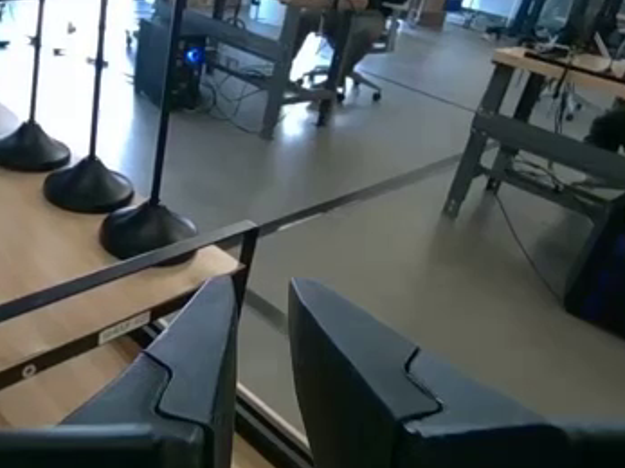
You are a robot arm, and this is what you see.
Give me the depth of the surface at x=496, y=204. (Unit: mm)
About 3295 mm

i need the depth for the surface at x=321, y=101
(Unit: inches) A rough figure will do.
About 150 in

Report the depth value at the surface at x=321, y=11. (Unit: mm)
About 3337 mm

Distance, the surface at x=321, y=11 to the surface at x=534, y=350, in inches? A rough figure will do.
About 84 in

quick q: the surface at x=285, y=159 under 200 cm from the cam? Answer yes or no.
No

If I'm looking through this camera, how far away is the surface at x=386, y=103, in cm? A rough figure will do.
About 465 cm

